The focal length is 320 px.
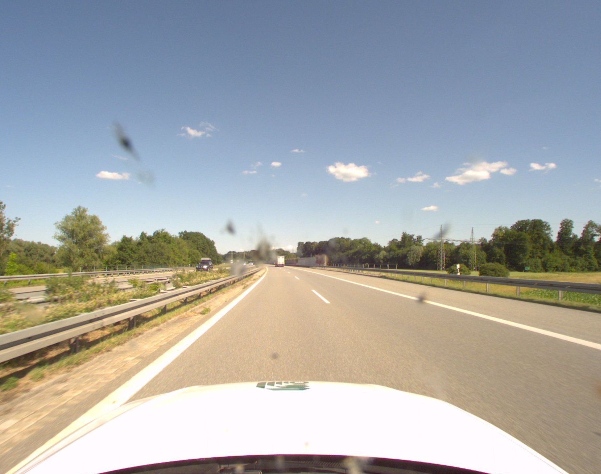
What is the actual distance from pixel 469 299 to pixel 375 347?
845cm

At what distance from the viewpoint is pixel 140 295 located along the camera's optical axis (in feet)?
23.6

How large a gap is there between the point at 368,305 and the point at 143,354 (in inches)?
302

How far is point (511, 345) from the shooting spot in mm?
5755

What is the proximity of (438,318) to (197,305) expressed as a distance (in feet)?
25.8

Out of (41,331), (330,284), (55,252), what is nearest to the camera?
(41,331)

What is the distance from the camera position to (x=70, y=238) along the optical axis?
62.2 m

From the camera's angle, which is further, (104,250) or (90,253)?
(104,250)

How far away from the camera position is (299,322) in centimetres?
801

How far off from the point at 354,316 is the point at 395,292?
24.6 ft

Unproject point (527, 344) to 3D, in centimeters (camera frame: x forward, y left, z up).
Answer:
(581, -397, -189)

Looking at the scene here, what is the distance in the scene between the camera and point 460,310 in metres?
9.71

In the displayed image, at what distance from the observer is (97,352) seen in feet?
16.7

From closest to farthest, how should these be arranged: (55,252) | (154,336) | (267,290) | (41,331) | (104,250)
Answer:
(41,331)
(154,336)
(267,290)
(55,252)
(104,250)

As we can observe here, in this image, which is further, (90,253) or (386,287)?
(90,253)

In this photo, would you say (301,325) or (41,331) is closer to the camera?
(41,331)

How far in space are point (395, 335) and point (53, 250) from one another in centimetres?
8258

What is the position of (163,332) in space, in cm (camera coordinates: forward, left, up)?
(712, 322, -221)

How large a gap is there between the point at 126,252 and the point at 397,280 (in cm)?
6604

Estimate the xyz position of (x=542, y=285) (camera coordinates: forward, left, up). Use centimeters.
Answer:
(1194, -855, -176)

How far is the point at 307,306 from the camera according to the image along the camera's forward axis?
10911 mm

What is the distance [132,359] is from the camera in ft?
16.1

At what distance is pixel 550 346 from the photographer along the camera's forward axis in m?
5.70
